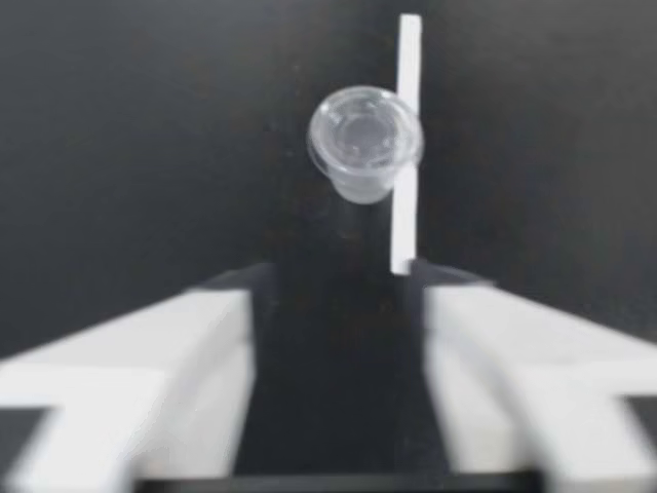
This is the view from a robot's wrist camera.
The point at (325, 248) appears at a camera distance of twenty-seven centimetres.
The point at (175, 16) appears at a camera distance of thirty-three centimetres.
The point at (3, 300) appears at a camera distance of twenty-six centimetres.
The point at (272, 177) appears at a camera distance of twenty-eight centimetres.
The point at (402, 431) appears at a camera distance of twenty-three centimetres.
